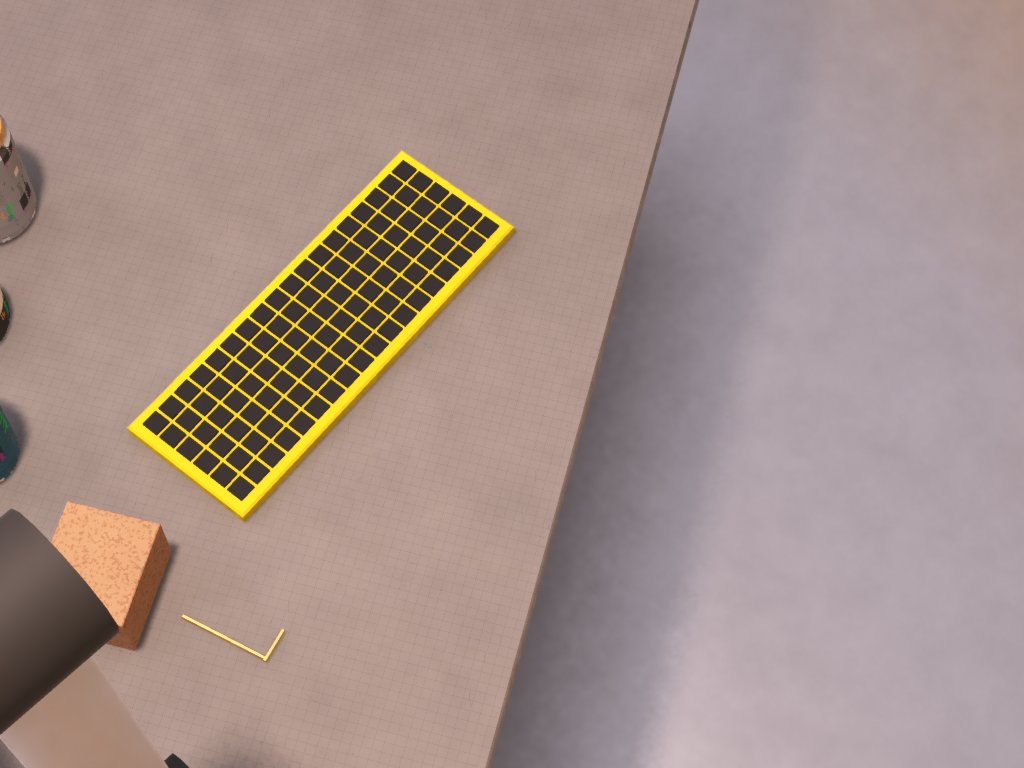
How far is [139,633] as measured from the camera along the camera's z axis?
144.4cm

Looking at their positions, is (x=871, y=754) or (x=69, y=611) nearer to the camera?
(x=69, y=611)

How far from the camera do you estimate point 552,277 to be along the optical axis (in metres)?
1.606

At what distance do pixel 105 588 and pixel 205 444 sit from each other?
162 millimetres

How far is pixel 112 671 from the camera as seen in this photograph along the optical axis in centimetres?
143.6

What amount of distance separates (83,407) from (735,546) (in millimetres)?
894

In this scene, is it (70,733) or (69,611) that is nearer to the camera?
(69,611)

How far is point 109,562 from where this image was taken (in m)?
1.414

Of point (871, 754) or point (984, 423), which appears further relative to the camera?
point (984, 423)

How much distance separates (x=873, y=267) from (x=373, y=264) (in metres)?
0.945

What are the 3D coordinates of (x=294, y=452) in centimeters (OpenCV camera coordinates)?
(-18.1, 5.7, 150.9)

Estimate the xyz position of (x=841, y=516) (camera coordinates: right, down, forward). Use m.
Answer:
(0.394, 0.158, 2.173)

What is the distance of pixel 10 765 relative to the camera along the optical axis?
1.401 m

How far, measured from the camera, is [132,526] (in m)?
1.428

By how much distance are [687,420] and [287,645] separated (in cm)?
88.8

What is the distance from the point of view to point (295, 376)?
5.057 ft

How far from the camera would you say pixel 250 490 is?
4.888ft

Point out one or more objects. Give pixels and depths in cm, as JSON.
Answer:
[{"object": "hex key", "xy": [235, 642], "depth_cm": 144.5}]
